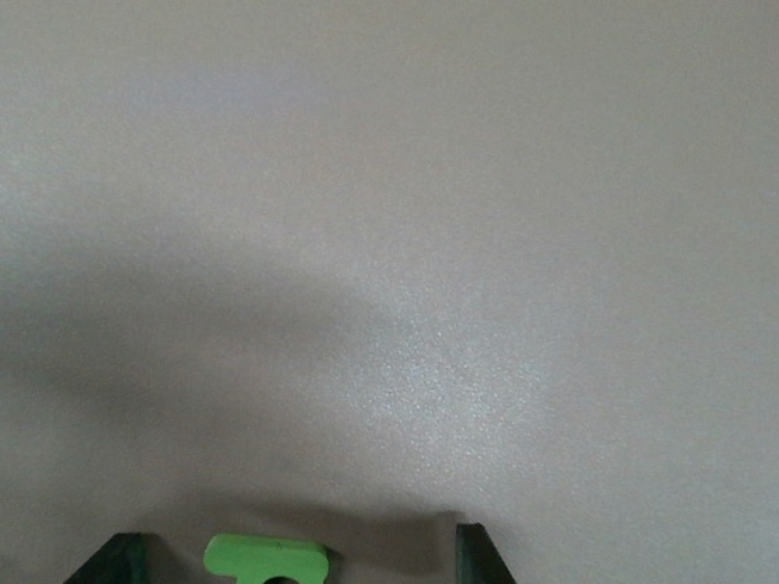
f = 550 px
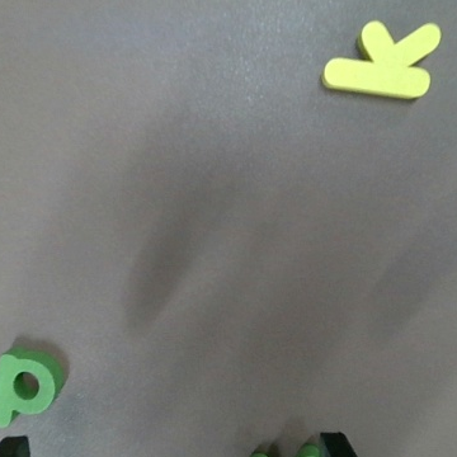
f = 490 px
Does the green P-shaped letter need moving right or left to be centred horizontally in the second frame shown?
right

